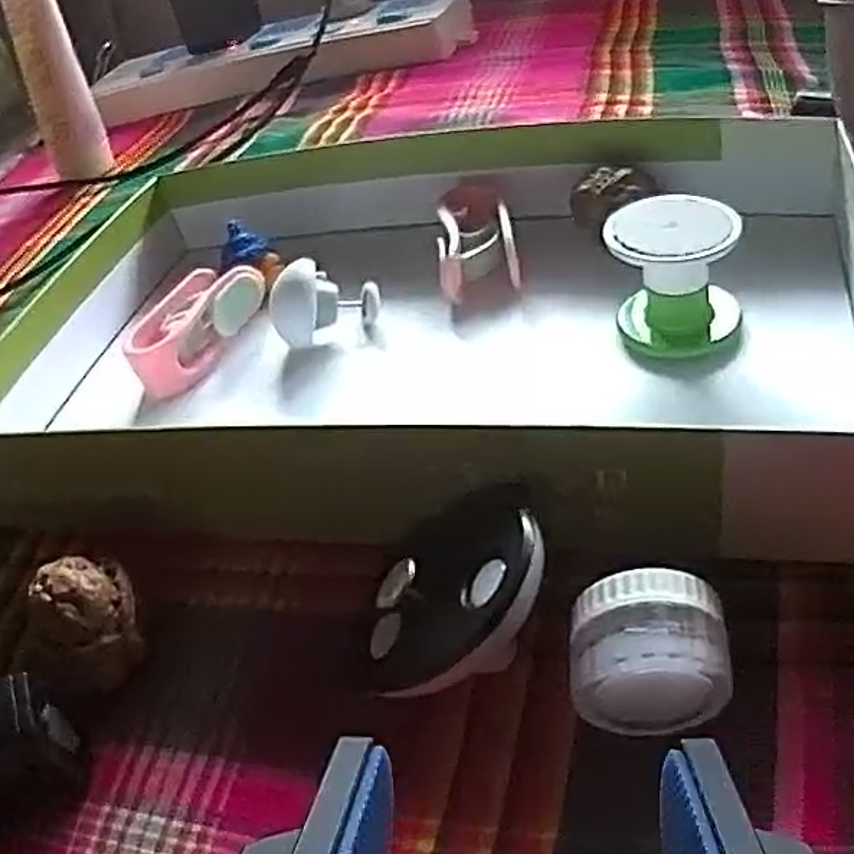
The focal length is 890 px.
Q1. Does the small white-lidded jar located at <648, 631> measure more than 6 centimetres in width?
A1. no

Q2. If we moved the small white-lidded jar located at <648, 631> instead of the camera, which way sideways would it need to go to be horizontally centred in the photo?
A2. left

